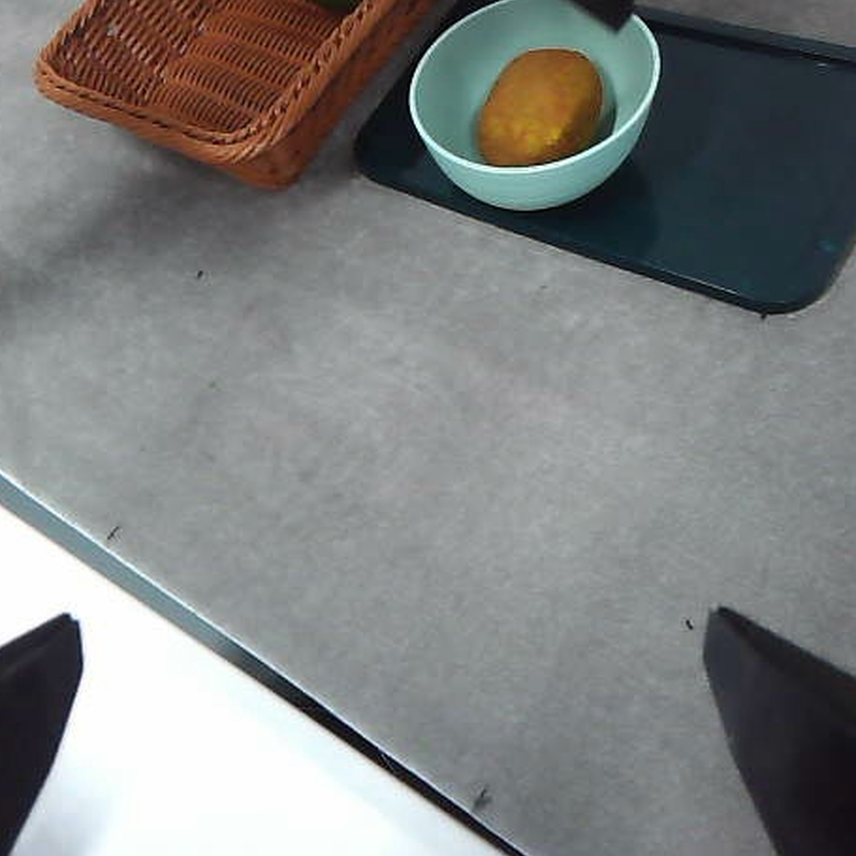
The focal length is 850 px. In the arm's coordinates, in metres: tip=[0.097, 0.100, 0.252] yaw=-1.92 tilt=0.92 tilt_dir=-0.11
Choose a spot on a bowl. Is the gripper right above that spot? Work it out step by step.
Bowl: pixel (459, 68)
Spot straight below the gripper: (571, 812)
Offset right in the picture: about -0.018 m
Offset up in the picture: about 0.354 m
Picture right, in the arm's axes = (cos(yaw), sin(yaw)) = (cos(-1.92), sin(-1.92)) = (-0.342, -0.940)
Picture up, in the arm's axes = (-sin(yaw), cos(yaw)) = (0.940, -0.342)
Move = offset right * picture right + offset up * picture up = -0.018 * (-0.342, -0.940) + 0.354 * (0.940, -0.342) = (0.339, -0.104) m
Target = tip + move = (0.097, 0.100) + (0.339, -0.104) = (0.436, -0.004) m
Length of the move = sqrt(0.339^2 + (-0.104)^2) = 0.355 m
Lined up (within 0.02 m)? 0.355 >= 0.02, so no
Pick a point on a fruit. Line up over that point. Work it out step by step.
Fruit: pixel (538, 117)
Spot straight below the gripper: (571, 812)
Offset right in the picture: about 0.020 m (as if seen from straight overhead; perspective puts the point's pixel left of the landing spot)
Offset up in the picture: about 0.305 m
Picture right, in the arm's axes = (cos(yaw), sin(yaw)) = (cos(-1.92), sin(-1.92)) = (-0.342, -0.940)
Picture up, in the arm's axes = (-sin(yaw), cos(yaw)) = (0.940, -0.342)
Move = offset right * picture right + offset up * picture up = 0.020 * (-0.342, -0.940) + 0.305 * (0.940, -0.342) = (0.280, -0.123) m
Target = tip + move = (0.097, 0.100) + (0.280, -0.123) = (0.377, -0.023) m
Length of the move = sqrt(0.280^2 + (-0.123)^2) = 0.306 m
Already lined up (within 0.02 m)? 0.306 >= 0.02, so no
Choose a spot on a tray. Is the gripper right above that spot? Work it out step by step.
Tray: pixel (744, 192)
Spot straight below the gripper: (571, 812)
Offset right in the picture: about 0.111 m
Offset up in the picture: about 0.277 m
Picture right, in the arm's axes = (cos(yaw), sin(yaw)) = (cos(-1.92), sin(-1.92)) = (-0.342, -0.940)
Picture up, in the arm's axes = (-sin(yaw), cos(yaw)) = (0.940, -0.342)
Move = offset right * picture right + offset up * picture up = 0.111 * (-0.342, -0.940) + 0.277 * (0.940, -0.342) = (0.222, -0.199) m
Target = tip + move = (0.097, 0.100) + (0.222, -0.199) = (0.319, -0.099) m
Length of the move = sqrt(0.222^2 + (-0.199)^2) = 0.298 m
Lined up (within 0.02 m)? 0.298 >= 0.02, so no
